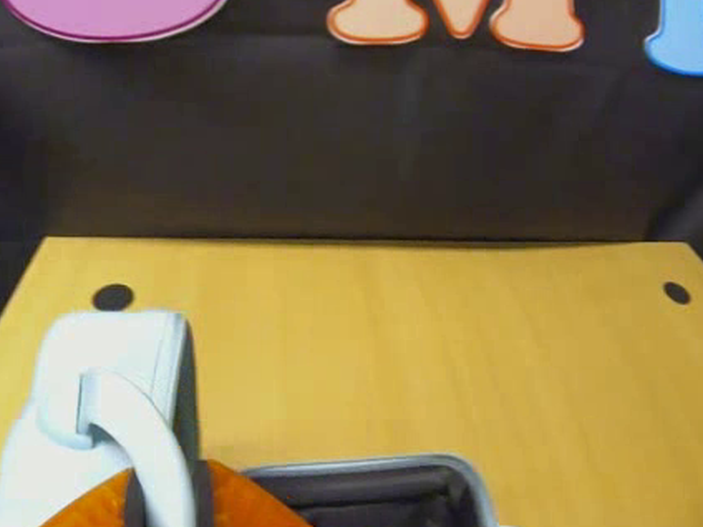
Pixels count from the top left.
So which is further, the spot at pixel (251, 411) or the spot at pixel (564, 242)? The spot at pixel (564, 242) sits farther back.
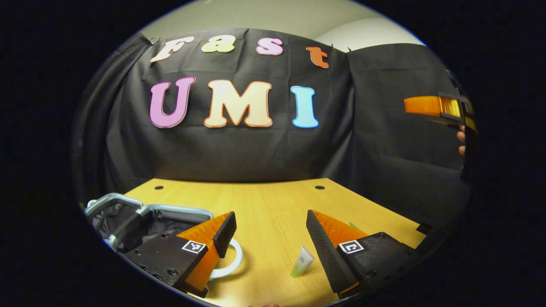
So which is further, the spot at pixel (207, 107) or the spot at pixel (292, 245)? The spot at pixel (207, 107) sits farther back.
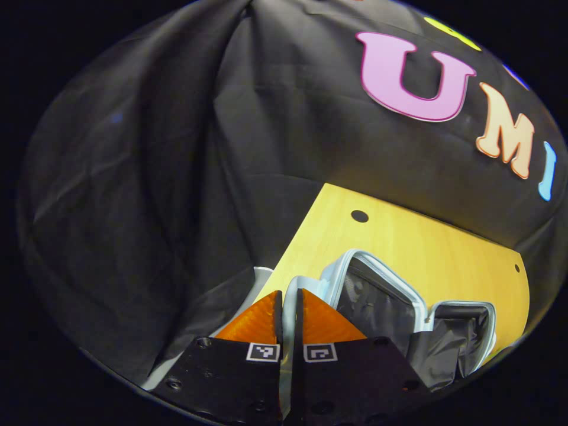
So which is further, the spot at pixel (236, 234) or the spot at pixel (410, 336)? The spot at pixel (236, 234) sits farther back.
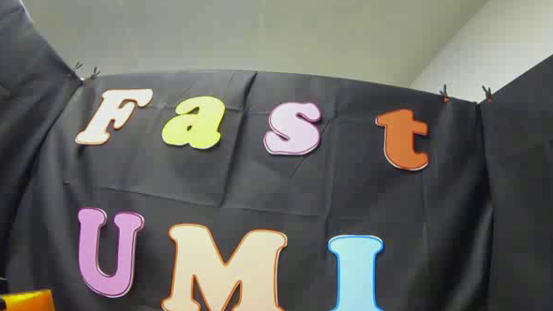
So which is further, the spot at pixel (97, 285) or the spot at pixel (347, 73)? The spot at pixel (347, 73) sits farther back.
